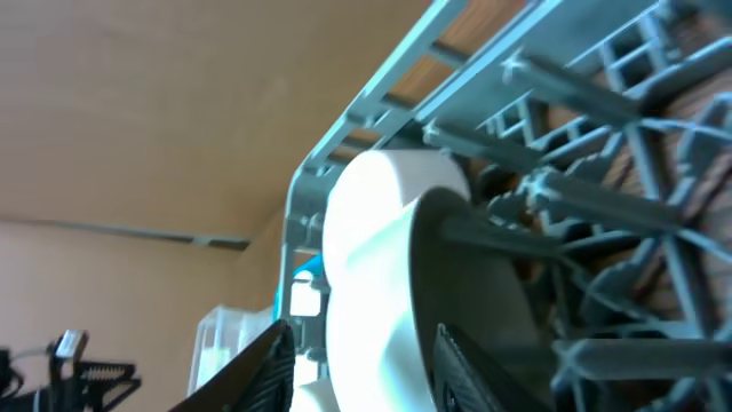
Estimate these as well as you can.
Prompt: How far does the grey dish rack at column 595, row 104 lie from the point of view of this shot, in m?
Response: 0.155 metres

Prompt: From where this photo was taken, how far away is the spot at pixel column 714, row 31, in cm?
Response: 14.8 centimetres

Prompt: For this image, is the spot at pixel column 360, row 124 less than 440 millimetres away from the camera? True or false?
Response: True

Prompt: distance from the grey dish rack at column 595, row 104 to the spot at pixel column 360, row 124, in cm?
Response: 14.8 centimetres

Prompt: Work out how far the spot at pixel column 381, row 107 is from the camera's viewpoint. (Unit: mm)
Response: 246 millimetres

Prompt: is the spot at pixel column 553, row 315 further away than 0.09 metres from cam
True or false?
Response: True

